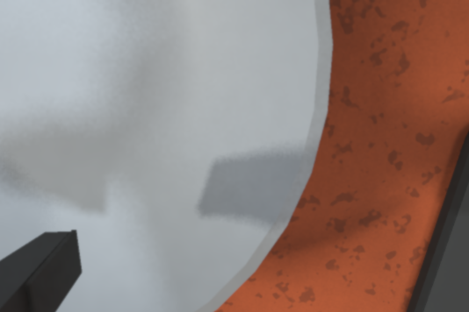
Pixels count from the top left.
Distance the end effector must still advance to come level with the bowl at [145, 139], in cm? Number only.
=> 3.1
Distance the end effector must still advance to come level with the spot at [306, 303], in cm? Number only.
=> 3.4
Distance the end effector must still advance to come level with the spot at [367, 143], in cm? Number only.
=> 3.4
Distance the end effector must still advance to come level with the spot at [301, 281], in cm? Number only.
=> 3.4
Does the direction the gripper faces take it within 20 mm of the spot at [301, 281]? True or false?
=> false
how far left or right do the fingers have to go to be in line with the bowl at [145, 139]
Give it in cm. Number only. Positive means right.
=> -4.0
